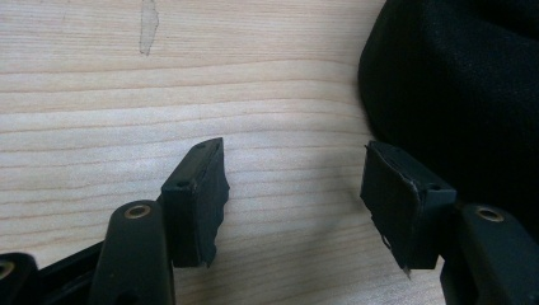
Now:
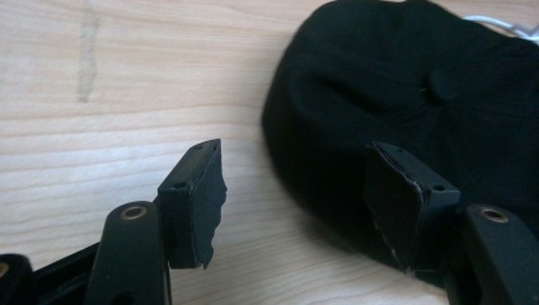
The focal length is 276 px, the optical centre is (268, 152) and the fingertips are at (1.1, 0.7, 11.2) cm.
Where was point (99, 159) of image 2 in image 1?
[163, 119]
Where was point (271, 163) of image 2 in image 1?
[368, 131]
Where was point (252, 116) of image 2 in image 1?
[342, 73]
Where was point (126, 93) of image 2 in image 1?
[192, 45]
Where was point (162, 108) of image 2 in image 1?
[234, 62]
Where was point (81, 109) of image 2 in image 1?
[143, 63]
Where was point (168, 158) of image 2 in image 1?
[241, 119]
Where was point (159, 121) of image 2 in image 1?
[231, 76]
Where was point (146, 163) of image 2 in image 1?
[217, 124]
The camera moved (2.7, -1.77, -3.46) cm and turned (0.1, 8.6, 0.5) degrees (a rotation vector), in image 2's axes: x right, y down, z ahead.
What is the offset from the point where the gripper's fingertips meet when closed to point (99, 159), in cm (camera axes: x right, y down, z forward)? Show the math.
Same point in image 1: (163, 119)
Lens distortion: small
Corrected for the turn = (163, 119) rotated by (-0.1, -8.6, -0.5) degrees = (112, 118)
Shift in y = 118 - 159 = -41 px
Pixels from centre = 118 - 152 = -34 px
Depth = (focal length · move down - pixels from centre · move ahead) / shift = (276 · (-1.77) - (-34) · (-3.46)) / (-41) = (-488.52 - 117.64) / (-41) = -606.16 / (-41) = 14.8 cm
Right of the camera = (x - centre x) · depth / focal length = (99 - 268) · 14.8 / 276 = -9.1 cm
Down from the camera = (y - centre y) · depth / focal length = (159 - 152) · 14.8 / 276 = 0.4 cm
From the fingertips = (right, down, depth) - fingertips = (-9.1, 0.4, 14.8) - (1.1, 0.7, 11.2) = (-10.2, -0.3, 3.6) cm
Between the fingers? no
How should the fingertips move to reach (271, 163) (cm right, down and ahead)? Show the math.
Same point in image 1: (368, 131)
Lens distortion: small
Corrected for the turn = (368, 131) rotated by (-0.1, -8.6, -0.5) degrees = (323, 132)
Shift in x = 323 - 271 = 52 px
Pixels from centre = 323 - 268 = 55 px
Depth = (focal length · move right - pixels from centre · move ahead) / shift = (276 · 2.7 - 55 · (-3.46)) / 52 = (745.2 - (-190.3)) / 52 = 935.5 / 52 = 18.0 cm
Right of the camera = (x - centre x) · depth / focal length = (271 - 268) · 18.0 / 276 = 0.2 cm
Down from the camera = (y - centre y) · depth / focal length = (163 - 152) · 18.0 / 276 = 0.7 cm
From the fingertips = (right, down, depth) - fingertips = (0.2, 0.7, 18.0) - (1.1, 0.7, 11.2) = (-0.9, 0.0, 6.8) cm
Between the fingers? no
